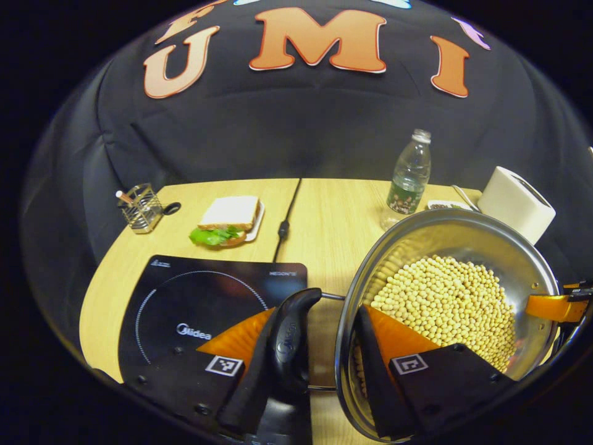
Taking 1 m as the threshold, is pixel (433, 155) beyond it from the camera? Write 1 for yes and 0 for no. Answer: 0
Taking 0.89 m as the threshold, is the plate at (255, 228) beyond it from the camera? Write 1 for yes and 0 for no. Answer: 0
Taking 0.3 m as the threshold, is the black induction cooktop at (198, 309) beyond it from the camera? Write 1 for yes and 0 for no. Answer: 0
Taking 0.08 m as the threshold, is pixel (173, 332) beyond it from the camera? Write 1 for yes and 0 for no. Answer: 1
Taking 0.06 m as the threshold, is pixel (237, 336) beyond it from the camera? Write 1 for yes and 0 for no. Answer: 1
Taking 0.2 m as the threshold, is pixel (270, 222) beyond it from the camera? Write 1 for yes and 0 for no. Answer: 1
